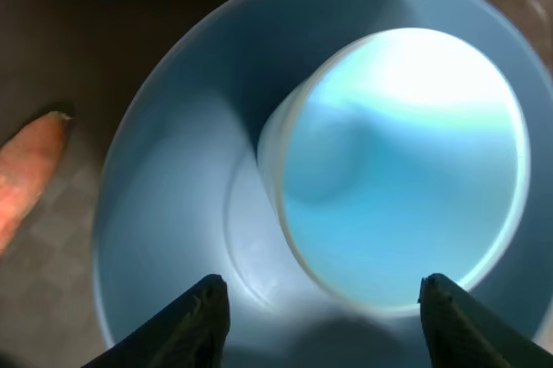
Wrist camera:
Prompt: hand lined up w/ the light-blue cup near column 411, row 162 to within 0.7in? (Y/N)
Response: N

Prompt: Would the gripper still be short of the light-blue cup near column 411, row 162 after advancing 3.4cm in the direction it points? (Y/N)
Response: Y

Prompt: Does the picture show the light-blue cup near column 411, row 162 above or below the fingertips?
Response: above

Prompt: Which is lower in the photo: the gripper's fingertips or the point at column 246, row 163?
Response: the gripper's fingertips

